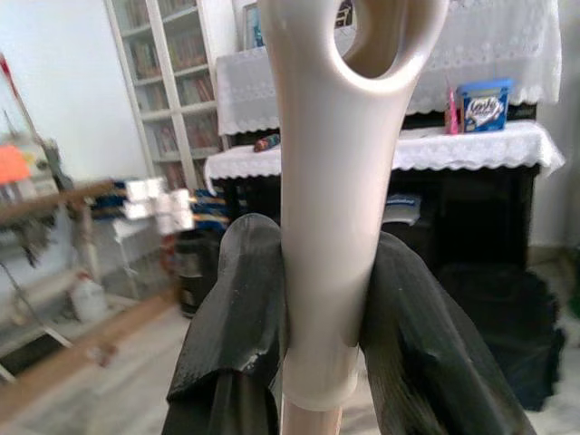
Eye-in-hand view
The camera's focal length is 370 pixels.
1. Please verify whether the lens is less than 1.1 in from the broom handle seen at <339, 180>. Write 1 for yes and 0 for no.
0
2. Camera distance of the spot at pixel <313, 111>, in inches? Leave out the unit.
2.4
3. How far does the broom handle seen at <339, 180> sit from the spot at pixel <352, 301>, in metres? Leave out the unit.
0.029
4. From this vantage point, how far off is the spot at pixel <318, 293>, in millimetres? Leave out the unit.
77
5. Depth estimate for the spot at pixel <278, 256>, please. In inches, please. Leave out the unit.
3.1
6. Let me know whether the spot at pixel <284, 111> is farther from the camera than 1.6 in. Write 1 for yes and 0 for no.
1
